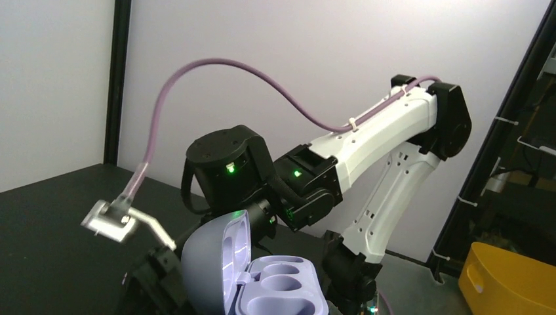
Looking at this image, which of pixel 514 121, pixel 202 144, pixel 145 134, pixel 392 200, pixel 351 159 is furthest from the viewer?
pixel 145 134

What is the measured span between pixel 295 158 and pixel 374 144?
9.6 centimetres

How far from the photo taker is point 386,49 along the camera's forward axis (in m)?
0.67

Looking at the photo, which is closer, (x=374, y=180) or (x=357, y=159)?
(x=357, y=159)

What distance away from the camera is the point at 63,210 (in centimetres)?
61.1

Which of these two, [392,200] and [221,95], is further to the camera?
[221,95]

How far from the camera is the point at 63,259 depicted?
0.49 meters

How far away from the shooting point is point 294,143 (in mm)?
764

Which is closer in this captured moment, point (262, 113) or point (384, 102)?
point (384, 102)

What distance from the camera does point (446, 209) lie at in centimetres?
72.5

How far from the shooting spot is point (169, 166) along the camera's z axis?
0.87 metres

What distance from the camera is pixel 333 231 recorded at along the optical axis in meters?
0.81

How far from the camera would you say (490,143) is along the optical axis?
25.56 inches

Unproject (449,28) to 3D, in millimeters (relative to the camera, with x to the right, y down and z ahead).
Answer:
(376, -292, 628)

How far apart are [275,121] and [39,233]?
0.55 metres

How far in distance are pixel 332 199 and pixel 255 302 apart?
9.20 inches

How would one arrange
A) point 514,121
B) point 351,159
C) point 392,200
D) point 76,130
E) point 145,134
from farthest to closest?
point 145,134, point 76,130, point 514,121, point 392,200, point 351,159

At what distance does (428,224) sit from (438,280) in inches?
5.41

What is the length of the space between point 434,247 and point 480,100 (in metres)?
0.39

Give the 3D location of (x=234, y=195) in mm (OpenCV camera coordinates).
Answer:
(-41, 32, 256)

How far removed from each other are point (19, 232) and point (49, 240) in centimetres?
5.7

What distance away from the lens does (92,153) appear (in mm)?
848

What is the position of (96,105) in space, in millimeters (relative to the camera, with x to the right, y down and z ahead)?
(-528, -154, 810)
